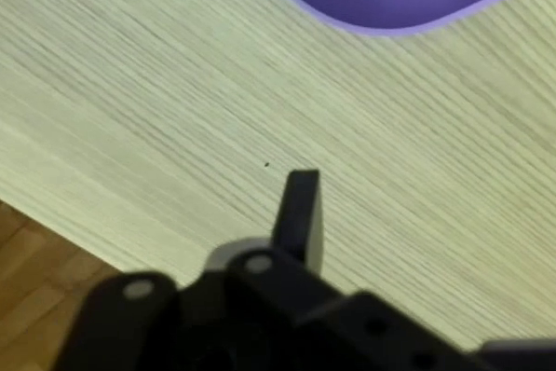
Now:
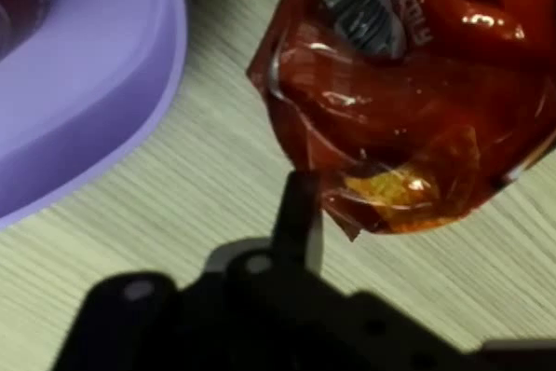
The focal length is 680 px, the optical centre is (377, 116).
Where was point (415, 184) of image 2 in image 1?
out of view
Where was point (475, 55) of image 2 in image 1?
out of view
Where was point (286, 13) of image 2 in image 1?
out of view
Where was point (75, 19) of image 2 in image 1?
out of view
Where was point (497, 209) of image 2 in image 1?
out of view
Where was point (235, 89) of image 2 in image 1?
out of view
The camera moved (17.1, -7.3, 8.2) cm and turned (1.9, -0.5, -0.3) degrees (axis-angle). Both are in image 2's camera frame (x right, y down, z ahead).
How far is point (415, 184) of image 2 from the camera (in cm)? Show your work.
Match in image 1: out of view, so can't triangulate
Estimated depth ≈ 18.2 cm
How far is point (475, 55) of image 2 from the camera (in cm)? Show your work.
Match in image 1: out of view, so can't triangulate
Estimated depth ≈ 17.6 cm
